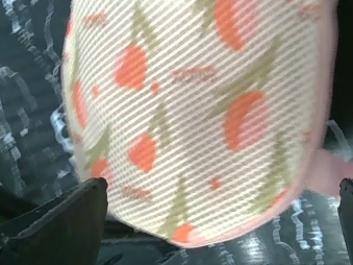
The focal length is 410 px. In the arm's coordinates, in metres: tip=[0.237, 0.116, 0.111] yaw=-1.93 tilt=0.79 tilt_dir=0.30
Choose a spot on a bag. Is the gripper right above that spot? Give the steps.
Bag: pixel (200, 49)
Going straight down, the gripper lands at: (272, 156)
Offset right in the picture ≈ -0.035 m
Offset up in the picture ≈ 0.048 m
Picture right, in the arm's axes = (cos(yaw), sin(yaw)) = (cos(-1.93), sin(-1.93)) = (-0.352, -0.936)
Picture up, in the arm's axes = (-sin(yaw), cos(yaw)) = (0.936, -0.352)
Move = offset right · picture right + offset up · picture up = -0.035 · (-0.352, -0.936) + 0.048 · (0.936, -0.352) = (0.057, 0.016) m
Target = tip + move = (0.237, 0.116) + (0.057, 0.016) = (0.294, 0.132) m
Distance to move = √(0.057² + 0.016²) = 0.059 m
Lined up (within 0.02 m)? 0.059 ≥ 0.02, so no
